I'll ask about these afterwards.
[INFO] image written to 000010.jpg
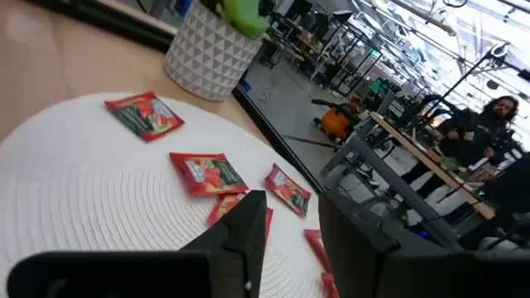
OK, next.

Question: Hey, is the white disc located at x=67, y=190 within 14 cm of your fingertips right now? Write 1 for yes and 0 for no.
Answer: 0

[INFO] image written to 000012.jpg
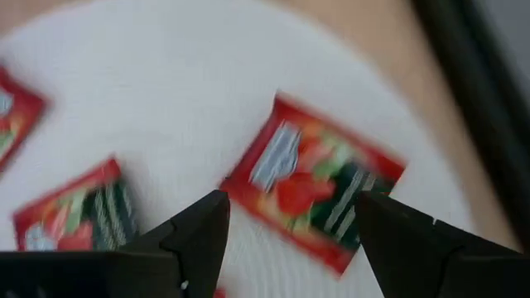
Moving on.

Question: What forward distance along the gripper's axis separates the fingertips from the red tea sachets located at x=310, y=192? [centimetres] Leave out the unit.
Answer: 2.4

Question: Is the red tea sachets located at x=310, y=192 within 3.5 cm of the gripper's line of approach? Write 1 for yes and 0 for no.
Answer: 1

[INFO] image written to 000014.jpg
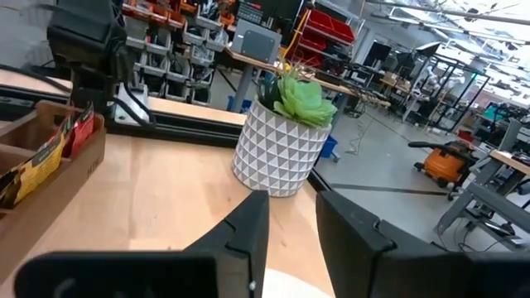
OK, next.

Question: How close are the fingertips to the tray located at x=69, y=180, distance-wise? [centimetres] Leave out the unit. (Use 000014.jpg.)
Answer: 25.9

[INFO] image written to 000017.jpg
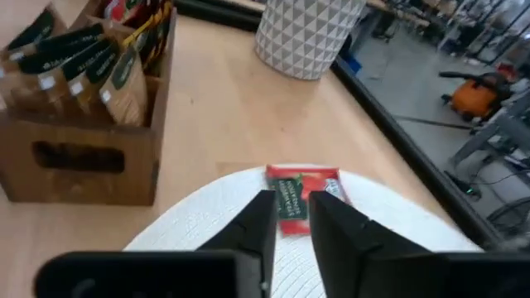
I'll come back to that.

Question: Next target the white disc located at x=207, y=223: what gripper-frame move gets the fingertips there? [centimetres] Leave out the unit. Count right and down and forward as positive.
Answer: [-5.1, 5.5, 5.7]

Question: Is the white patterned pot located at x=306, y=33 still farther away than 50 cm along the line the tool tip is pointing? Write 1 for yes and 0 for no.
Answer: 0

